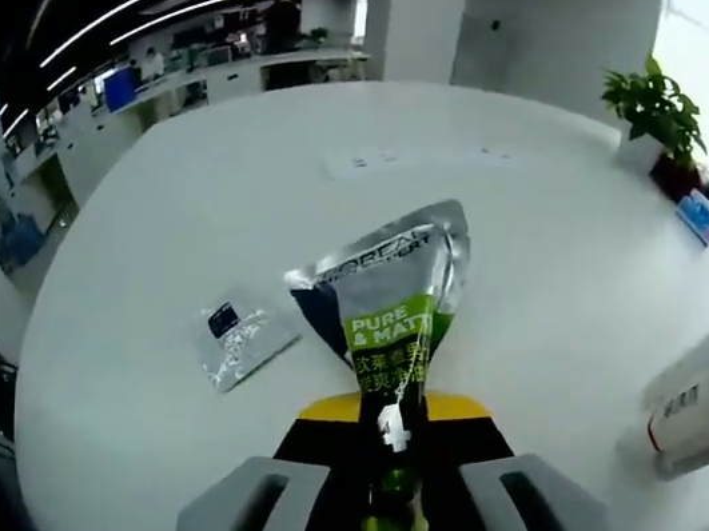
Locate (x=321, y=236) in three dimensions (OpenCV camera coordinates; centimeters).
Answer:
(-2.8, -2.4, 23.2)

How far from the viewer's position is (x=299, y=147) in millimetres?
361

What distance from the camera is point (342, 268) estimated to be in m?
0.151

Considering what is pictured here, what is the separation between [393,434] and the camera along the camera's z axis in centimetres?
8.4

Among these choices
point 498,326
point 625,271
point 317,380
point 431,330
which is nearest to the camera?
point 431,330

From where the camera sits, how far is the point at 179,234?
0.242m

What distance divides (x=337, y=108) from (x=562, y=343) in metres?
0.535

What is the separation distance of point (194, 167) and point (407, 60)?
2.385m

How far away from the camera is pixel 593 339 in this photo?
154mm

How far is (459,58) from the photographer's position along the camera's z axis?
7.685 feet

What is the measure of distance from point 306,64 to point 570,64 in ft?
8.160

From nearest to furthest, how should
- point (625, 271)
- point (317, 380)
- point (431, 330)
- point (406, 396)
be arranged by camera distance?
point (406, 396) → point (431, 330) → point (317, 380) → point (625, 271)

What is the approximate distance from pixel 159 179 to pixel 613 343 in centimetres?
56.5

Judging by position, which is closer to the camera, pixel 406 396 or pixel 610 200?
pixel 406 396

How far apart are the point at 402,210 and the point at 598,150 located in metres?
0.720

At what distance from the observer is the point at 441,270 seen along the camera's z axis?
131 mm

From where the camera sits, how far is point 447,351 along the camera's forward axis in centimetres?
16.0

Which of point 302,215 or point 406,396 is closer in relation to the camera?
point 406,396

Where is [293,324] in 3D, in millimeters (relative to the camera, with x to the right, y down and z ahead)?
(-40, 38, 176)

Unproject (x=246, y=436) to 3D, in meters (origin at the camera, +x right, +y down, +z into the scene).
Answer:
(-0.062, 0.092, 0.126)

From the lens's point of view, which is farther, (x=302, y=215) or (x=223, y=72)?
(x=223, y=72)

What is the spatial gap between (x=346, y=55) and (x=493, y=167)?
7.110 ft

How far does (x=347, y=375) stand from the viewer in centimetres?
15.2
